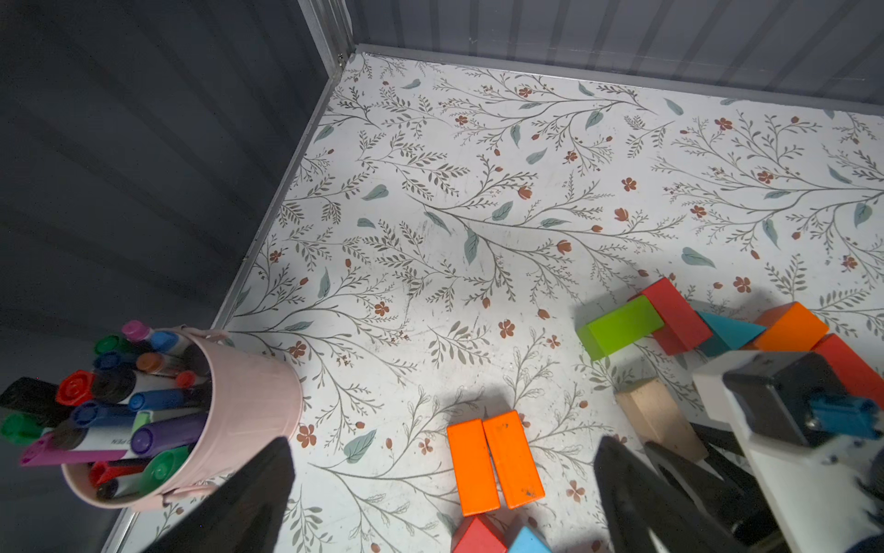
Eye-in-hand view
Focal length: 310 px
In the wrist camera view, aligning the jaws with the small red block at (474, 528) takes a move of 0.02m to the right and 0.17m down.
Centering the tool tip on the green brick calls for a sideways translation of 0.17m to the right.
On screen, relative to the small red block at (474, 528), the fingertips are higher.
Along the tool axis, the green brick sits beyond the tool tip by 0.16m.
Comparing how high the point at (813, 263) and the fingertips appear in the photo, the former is higher.
